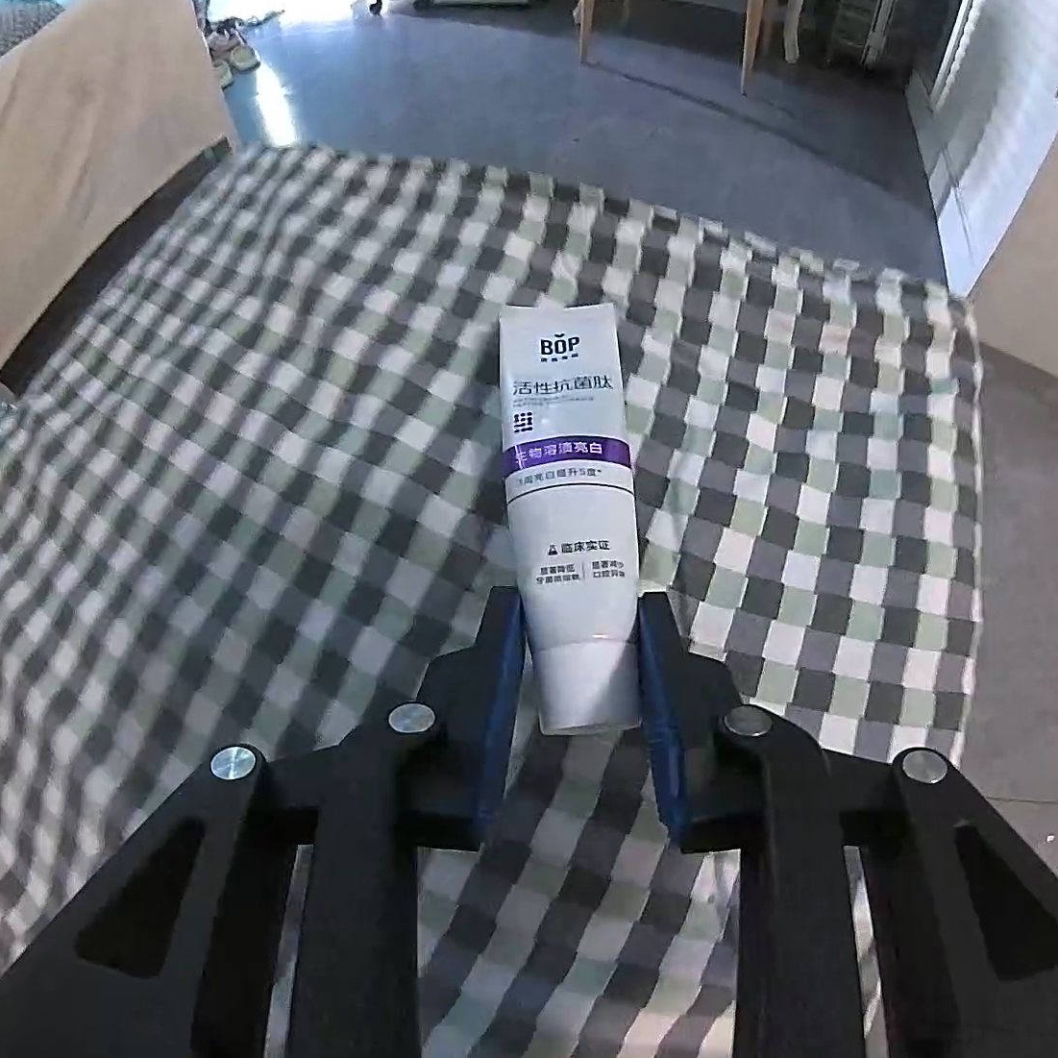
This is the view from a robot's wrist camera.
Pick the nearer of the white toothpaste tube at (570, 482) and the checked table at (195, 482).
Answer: The white toothpaste tube
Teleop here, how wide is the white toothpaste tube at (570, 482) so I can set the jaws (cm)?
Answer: 2.7 centimetres
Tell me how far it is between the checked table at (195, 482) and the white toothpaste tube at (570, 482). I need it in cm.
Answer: 13.2 centimetres
